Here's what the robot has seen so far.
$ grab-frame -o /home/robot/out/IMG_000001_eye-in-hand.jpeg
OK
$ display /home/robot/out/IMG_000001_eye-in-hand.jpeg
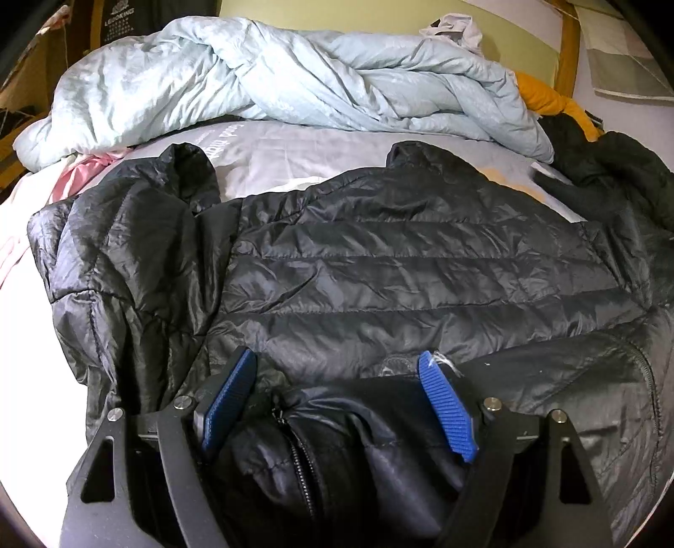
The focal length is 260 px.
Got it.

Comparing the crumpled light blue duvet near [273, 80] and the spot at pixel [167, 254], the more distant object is the crumpled light blue duvet near [273, 80].
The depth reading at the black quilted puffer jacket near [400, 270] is 149 millimetres.
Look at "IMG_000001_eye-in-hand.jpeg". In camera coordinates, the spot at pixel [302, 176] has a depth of 300 millimetres.
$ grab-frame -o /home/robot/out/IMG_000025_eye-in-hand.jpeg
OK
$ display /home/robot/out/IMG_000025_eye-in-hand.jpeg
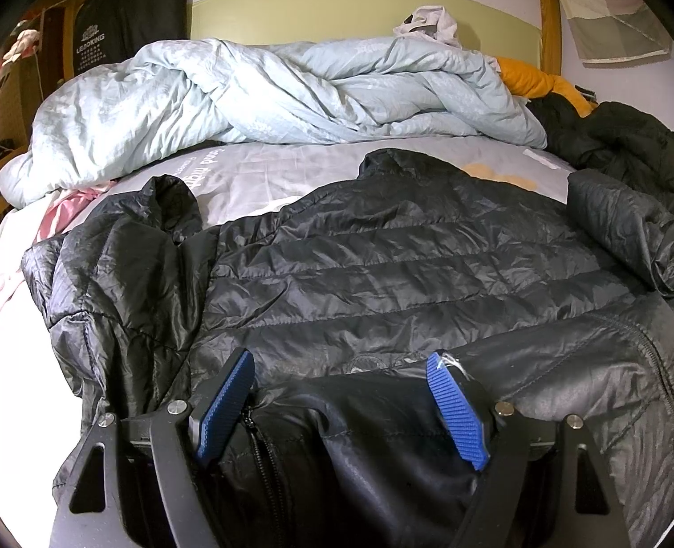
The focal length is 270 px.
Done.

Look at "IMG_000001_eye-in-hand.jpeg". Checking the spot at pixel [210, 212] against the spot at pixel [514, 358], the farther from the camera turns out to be the spot at pixel [210, 212].
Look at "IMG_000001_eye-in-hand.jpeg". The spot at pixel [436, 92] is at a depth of 453 millimetres.
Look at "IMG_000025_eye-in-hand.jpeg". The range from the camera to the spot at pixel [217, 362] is 124 millimetres.
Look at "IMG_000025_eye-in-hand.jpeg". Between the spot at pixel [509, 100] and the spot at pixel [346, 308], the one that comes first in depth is the spot at pixel [346, 308].
